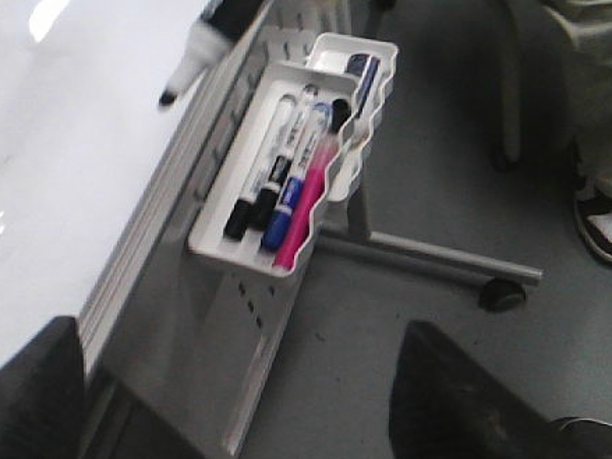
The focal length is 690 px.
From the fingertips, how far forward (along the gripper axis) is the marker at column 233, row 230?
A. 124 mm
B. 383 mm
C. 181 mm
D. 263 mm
B

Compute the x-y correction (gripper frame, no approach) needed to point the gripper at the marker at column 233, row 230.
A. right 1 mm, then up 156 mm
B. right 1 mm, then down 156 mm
B

